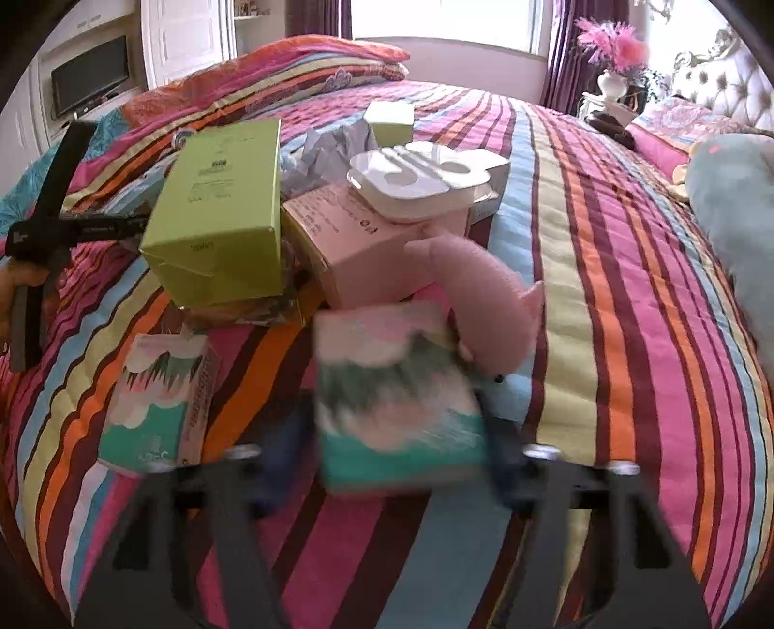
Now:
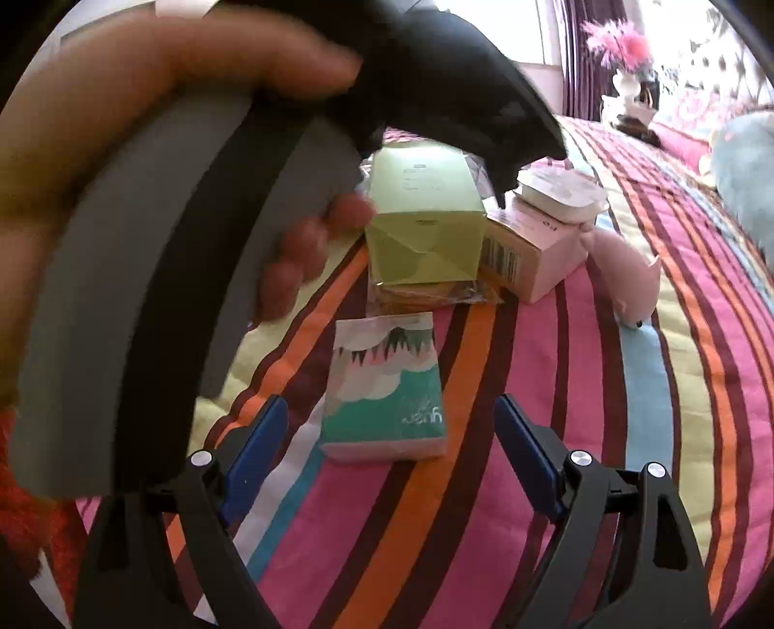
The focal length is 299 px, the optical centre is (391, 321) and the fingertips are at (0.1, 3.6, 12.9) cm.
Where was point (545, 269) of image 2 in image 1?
[354, 285]
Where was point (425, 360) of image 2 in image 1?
[175, 396]
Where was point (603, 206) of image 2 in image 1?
[474, 198]
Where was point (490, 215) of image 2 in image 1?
[299, 215]
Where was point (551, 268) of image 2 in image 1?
[368, 282]
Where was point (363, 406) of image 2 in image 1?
[121, 432]
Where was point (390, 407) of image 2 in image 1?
[134, 440]
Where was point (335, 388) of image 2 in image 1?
[112, 407]
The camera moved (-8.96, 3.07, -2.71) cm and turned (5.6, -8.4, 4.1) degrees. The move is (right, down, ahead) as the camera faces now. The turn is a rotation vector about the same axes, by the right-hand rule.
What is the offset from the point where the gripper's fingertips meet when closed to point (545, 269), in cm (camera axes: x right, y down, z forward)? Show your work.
In image 1: (354, 285)
Lens distortion: too large to triangulate
Estimated depth: about 16.2 cm
Right of the camera: about 9.3 cm
Down from the camera: about -3.2 cm
From the fingertips = (right, down, depth) - fingertips = (9.3, -3.2, 16.2) - (0.1, 3.6, 12.9) = (9.2, -6.8, 3.3) cm
Would closing now pinch that exact spot? no
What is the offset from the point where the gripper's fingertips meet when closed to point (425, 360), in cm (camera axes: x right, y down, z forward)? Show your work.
In image 1: (175, 396)
Lens distortion: too large to triangulate
Estimated depth: about 13.8 cm
Right of the camera = (x - centre x) * depth / focal length = (425 - 391) * 13.8 / 299 = 1.6 cm
Down from the camera = (y - centre y) * depth / focal length = (360 - 321) * 13.8 / 299 = 1.8 cm
From the fingertips = (right, down, depth) - fingertips = (1.6, 1.8, 13.8) - (0.1, 3.6, 12.9) = (1.5, -1.8, 0.9) cm
Would closing now pinch that exact spot? maybe
